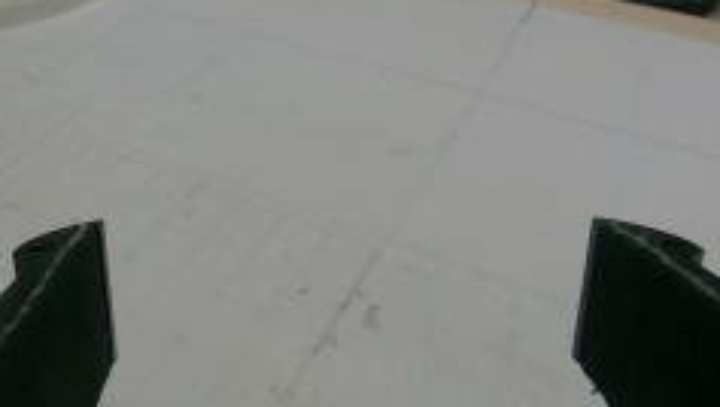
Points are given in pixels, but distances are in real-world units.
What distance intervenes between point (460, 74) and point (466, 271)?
0.484ft

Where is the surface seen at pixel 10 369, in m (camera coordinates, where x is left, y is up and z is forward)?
(0.037, -0.017, 0.065)

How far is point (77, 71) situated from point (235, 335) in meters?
0.195

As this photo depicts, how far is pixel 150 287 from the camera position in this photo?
8.67 inches

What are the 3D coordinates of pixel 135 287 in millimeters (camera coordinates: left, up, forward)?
(78, -29, 220)

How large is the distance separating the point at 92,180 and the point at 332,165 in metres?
0.101

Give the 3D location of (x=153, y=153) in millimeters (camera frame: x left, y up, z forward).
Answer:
(90, 22, 280)

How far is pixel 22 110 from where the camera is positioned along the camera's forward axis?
0.972 ft

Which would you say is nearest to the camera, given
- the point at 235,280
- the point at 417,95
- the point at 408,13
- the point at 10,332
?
the point at 10,332

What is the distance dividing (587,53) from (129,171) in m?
0.264

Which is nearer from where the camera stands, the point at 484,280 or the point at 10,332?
the point at 10,332

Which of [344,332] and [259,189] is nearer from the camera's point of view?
[344,332]

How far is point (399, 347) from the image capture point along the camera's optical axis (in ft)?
0.700

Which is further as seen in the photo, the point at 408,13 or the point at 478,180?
the point at 408,13

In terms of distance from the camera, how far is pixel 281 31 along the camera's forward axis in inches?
15.03

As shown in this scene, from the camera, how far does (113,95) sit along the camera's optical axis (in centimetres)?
31.3

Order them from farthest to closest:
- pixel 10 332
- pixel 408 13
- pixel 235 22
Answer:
pixel 408 13 > pixel 235 22 > pixel 10 332

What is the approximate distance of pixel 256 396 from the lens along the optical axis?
0.631 ft

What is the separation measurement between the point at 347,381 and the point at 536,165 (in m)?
0.146

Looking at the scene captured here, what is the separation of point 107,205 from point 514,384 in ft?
0.533

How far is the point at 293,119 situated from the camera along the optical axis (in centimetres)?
31.1

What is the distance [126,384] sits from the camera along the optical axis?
7.46 inches

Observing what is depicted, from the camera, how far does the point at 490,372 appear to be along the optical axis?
0.210 metres
